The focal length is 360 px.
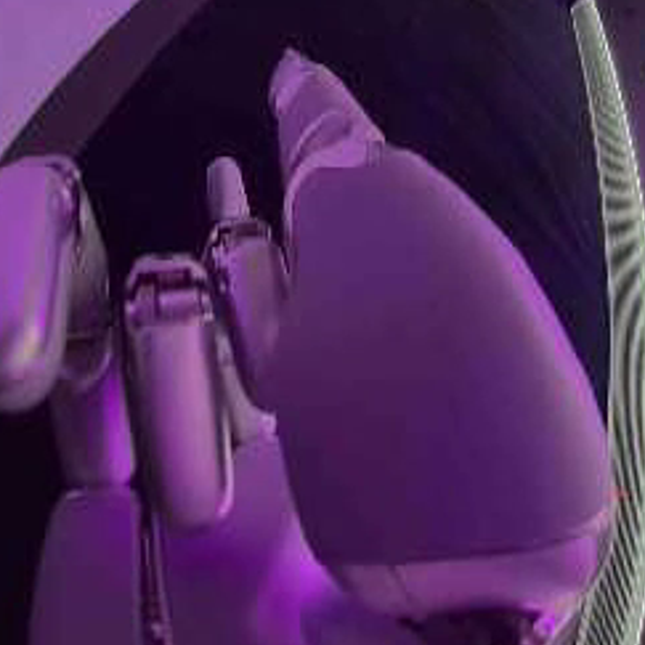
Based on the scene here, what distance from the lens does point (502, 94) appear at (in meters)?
1.18

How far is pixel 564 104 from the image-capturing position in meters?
1.45

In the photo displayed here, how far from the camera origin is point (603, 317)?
4.266ft

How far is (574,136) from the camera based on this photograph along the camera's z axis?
144.0cm

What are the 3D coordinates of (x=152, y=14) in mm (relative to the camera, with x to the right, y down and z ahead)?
(-176, -237, 277)

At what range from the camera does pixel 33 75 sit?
165 millimetres

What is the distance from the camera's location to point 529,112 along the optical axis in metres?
1.26

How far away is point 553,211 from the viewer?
121.3 cm

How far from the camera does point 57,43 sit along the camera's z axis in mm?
170

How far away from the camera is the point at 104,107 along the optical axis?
0.29 meters
